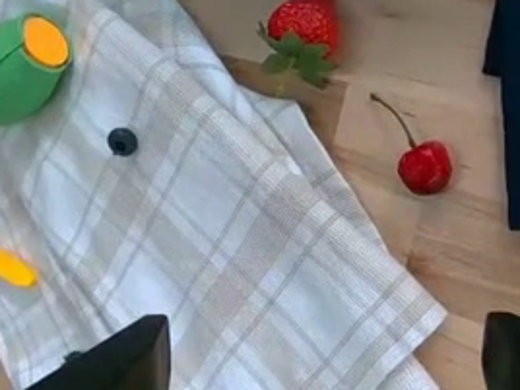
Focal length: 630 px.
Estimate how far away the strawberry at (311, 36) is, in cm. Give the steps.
Actual size: about 3.4 cm
Opposite edges: (262, 36), (338, 36)
Apparent size = 338 - 262 = 76 px
Distance = focal length * actual size / apparent size = 630 * 3.4 / 76 = 28.2 cm
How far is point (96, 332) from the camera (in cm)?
38.4
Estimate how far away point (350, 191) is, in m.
0.294
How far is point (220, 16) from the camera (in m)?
0.326
